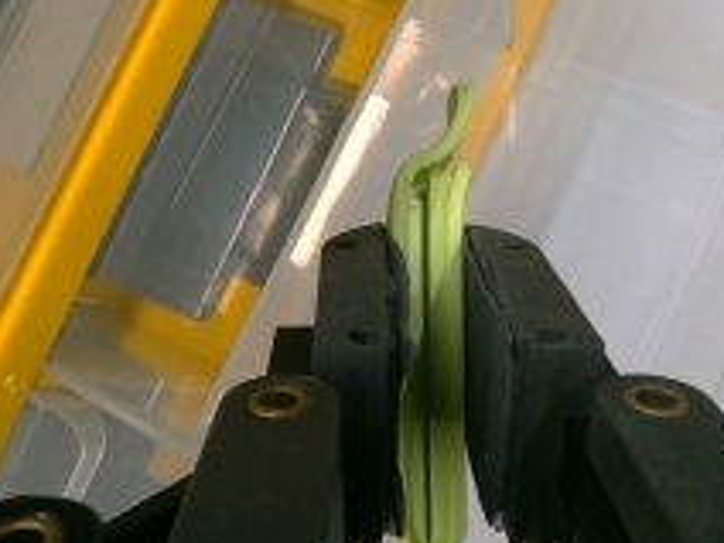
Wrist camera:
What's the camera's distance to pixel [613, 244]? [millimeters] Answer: Close to 298 millimeters.
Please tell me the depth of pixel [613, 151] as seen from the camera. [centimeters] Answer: About 30.6 centimeters from the camera.
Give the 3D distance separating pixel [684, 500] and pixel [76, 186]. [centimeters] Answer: Somewhere around 9.5 centimeters.
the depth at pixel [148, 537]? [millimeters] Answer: The camera is 70 millimeters from pixel [148, 537].
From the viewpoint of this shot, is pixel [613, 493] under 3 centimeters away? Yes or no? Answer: No.
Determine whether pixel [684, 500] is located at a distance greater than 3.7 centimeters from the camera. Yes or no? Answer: Yes.
